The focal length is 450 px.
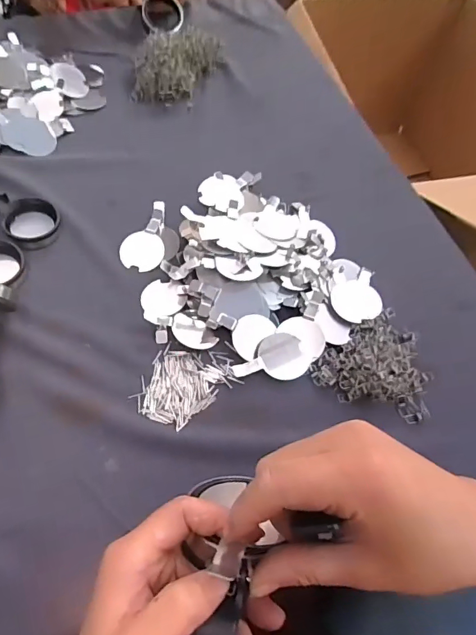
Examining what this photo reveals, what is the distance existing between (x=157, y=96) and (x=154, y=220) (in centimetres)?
27.2

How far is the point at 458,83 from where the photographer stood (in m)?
1.15

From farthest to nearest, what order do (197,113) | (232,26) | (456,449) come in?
(232,26), (197,113), (456,449)

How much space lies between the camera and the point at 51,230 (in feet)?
1.90

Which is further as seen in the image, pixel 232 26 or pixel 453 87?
pixel 453 87

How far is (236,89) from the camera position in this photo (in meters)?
0.78

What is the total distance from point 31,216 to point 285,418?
16.18 inches

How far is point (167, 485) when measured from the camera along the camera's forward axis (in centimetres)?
42.0

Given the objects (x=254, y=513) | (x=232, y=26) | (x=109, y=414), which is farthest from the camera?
(x=232, y=26)

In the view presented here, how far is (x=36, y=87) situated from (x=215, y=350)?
52.1 centimetres

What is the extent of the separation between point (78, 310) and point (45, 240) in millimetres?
119

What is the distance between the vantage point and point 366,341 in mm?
519

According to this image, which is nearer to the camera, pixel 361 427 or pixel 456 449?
pixel 361 427

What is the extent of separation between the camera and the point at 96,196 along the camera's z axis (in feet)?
2.09

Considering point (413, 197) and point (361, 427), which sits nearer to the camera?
point (361, 427)

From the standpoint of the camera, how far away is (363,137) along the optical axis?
2.496 ft

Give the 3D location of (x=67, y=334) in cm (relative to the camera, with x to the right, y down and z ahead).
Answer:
(-19.7, 2.1, 49.8)

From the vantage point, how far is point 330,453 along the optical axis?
0.19 meters

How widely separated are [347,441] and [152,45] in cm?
73.6

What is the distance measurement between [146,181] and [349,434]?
56.7cm

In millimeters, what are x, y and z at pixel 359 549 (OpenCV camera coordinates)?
(51, 98, 181)

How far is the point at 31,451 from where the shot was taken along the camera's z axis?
42.0cm

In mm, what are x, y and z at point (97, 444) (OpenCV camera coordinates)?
(-143, 130, 431)
